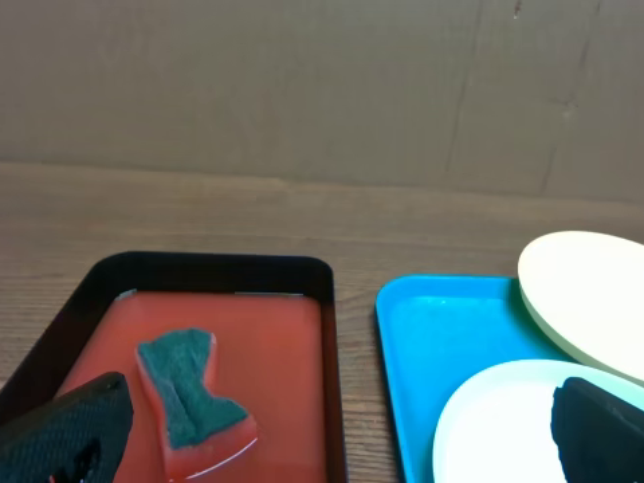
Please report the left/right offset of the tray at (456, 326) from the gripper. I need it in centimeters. 9.4 centimeters to the right
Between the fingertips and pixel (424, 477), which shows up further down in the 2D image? pixel (424, 477)
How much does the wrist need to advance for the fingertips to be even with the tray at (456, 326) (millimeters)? 225 millimeters
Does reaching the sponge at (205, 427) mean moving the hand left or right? left
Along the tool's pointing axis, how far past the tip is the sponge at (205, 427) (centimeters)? 9.8 centimeters
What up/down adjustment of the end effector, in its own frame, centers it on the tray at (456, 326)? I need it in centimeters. 15.0 centimeters down
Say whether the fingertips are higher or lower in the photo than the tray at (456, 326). lower
